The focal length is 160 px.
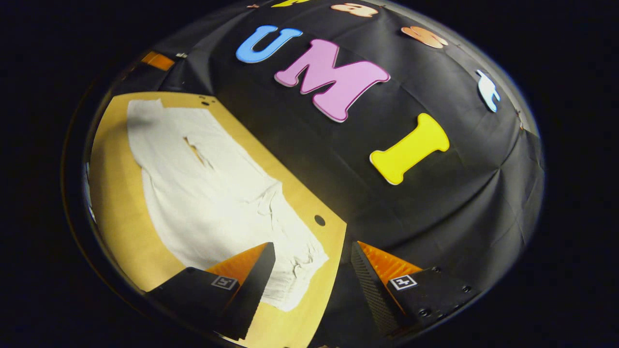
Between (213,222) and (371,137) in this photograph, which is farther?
(371,137)

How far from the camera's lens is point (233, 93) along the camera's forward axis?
638mm

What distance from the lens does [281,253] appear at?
31.9cm

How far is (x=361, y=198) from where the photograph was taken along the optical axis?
619 millimetres

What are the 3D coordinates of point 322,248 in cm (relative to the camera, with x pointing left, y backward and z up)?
(-3.8, -43.3, -24.8)

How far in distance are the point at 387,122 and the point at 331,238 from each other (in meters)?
0.50

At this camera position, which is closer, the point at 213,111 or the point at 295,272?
the point at 295,272

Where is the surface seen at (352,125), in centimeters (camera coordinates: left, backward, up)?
(-14.8, -50.0, 20.9)

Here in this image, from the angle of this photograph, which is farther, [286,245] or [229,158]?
[229,158]

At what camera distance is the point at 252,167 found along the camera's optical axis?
0.51 metres

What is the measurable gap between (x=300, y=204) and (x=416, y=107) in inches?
22.74

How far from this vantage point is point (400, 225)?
1.925 feet

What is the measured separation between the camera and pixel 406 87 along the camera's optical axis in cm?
35.9

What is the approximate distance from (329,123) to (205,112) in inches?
23.85

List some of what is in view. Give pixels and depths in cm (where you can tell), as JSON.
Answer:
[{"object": "black cloth wall", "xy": [434, 217], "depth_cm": 50.1}, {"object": "cuffs", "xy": [145, 108]}]

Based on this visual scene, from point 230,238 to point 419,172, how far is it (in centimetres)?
62.5

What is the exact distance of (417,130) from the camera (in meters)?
0.41

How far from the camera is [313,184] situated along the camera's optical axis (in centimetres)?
68.1
